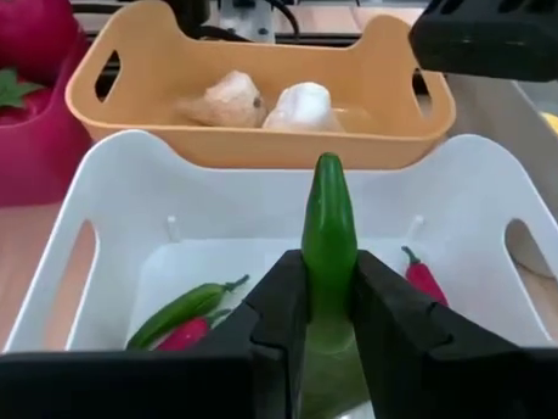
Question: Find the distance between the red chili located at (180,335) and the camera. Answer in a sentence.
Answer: The camera is 0.185 metres from the red chili located at (180,335).

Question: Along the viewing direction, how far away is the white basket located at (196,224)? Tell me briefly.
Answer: 0.227 metres or so.

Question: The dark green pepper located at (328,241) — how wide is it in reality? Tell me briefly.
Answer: About 0.013 metres across.

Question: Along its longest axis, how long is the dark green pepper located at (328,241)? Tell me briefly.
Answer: Approximately 0.051 metres.

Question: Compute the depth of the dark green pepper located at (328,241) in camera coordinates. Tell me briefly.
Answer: About 0.091 metres.

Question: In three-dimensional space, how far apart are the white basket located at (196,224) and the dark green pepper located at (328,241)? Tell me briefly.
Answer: Roughly 0.150 metres in a straight line.

